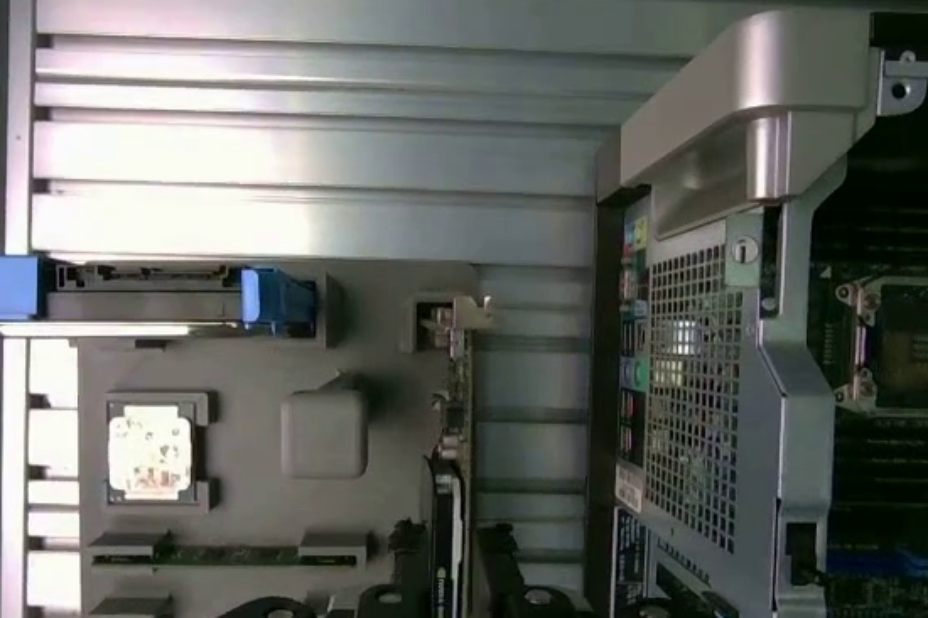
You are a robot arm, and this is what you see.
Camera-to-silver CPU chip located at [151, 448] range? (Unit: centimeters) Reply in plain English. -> In this image, the depth of the silver CPU chip located at [151, 448] is roughly 35.0 cm.
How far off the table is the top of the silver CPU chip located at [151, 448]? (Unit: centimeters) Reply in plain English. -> Measured up from the table, the highest point of the silver CPU chip located at [151, 448] is at 2.2 cm.
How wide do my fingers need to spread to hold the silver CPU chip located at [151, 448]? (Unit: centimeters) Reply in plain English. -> To fit around the silver CPU chip located at [151, 448], the fingers should spread 4.5 cm.
